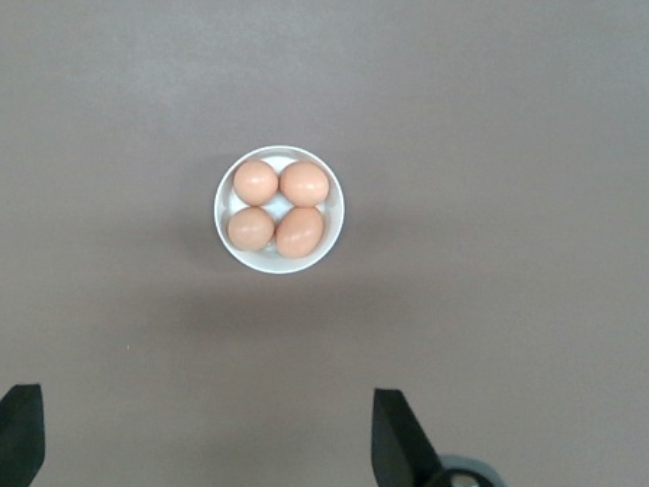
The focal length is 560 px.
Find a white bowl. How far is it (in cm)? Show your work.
Pixel: (267, 260)
Opposite edges: (215, 209), (344, 209)
Span in the image = 344 - 215 = 129 px
Actual span ≈ 12.1 cm
Distance = focal length * actual span / span in the image = 560 * 12.1 / 129 = 52.5 cm
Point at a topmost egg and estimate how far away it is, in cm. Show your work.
Pixel: (302, 180)
Opposite edges: (288, 167), (322, 201)
Span in the image = sqrt((322 - 288)^2 + (201 - 167)^2) = 48 px
Actual span ≈ 4.4 cm
Distance = focal length * actual span / span in the image = 560 * 4.4 / 48 = 51.3 cm
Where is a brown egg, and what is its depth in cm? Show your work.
Pixel: (299, 234)
Opposite edges: (299, 207), (299, 257)
Span in the image = 257 - 207 = 50 px
Actual span ≈ 4.6 cm
Distance = focal length * actual span / span in the image = 560 * 4.6 / 50 = 51.5 cm
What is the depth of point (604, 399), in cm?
59.7
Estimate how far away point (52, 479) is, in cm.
60.3
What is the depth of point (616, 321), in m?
0.586
